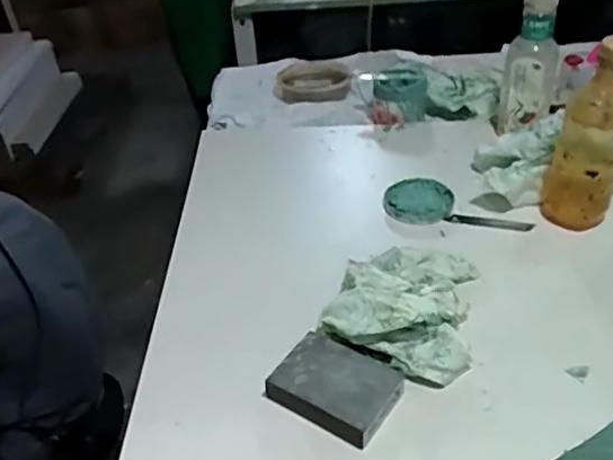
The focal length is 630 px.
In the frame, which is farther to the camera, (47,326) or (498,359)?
(47,326)

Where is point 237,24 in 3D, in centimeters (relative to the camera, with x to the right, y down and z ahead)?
(-17.6, -52.3, 160.6)

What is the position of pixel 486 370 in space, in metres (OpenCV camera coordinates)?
(0.160, 0.125, 0.551)

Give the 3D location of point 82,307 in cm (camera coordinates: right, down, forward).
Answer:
(-43.5, 15.0, 122.6)

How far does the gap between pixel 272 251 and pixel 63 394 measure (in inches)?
25.32

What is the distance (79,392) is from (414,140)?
2.578ft

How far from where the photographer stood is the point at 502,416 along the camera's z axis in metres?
0.511

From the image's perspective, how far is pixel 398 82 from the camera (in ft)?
3.085

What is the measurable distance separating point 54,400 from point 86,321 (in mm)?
154

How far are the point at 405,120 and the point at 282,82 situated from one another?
0.250m

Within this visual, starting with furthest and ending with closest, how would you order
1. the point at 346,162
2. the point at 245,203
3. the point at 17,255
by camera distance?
the point at 17,255
the point at 346,162
the point at 245,203

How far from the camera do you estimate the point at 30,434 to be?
120.3 cm

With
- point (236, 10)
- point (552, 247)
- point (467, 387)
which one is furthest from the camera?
point (236, 10)

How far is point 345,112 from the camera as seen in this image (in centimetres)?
103.4

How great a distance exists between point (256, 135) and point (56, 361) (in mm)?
574

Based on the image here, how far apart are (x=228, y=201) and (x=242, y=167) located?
0.256ft

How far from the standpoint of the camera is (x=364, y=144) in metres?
0.899

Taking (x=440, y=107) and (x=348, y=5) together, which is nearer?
(x=440, y=107)

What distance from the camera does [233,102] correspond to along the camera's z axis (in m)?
1.113

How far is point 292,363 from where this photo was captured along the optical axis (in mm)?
541

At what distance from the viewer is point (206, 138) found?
93.5cm

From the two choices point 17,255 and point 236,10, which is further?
point 236,10

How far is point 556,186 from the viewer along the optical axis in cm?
66.7
